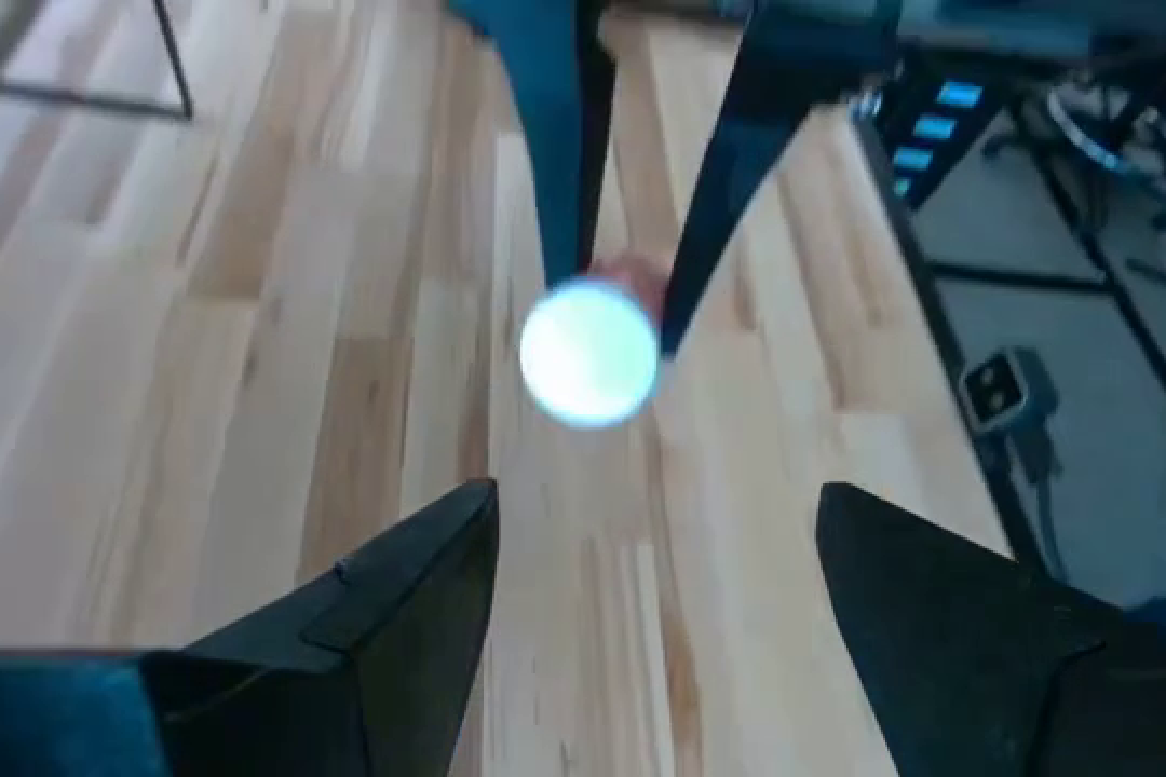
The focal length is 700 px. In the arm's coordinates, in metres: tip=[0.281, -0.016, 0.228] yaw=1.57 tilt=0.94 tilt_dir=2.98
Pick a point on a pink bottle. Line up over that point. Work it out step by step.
Pink bottle: pixel (592, 352)
Where the gripper would land: (513, 731)
Offset right in the picture ≈ -0.012 m (measured in the arm's xy plane; from this camera angle, the point appears right of the landing spot)
Offset up in the picture ≈ 0.036 m
Picture right, in the arm's axes = (cos(yaw), sin(yaw)) = (cos(1.57), sin(1.57)) = (0.001, 1.000)
Picture up, in the arm's axes = (-sin(yaw), cos(yaw)) = (-1.000, 0.001)
Move = offset right * picture right + offset up * picture up = -0.012 * (0.001, 1.000) + 0.036 * (-1.000, 0.001) = (-0.036, -0.012) m
Goal = tip + move = (0.281, -0.016) + (-0.036, -0.012) = (0.245, -0.028) m
Length of the move = sqrt((-0.036)^2 + (-0.012)^2) = 0.038 m
Lined up before the move (within 0.02 m)? 0.038 >= 0.02, so no
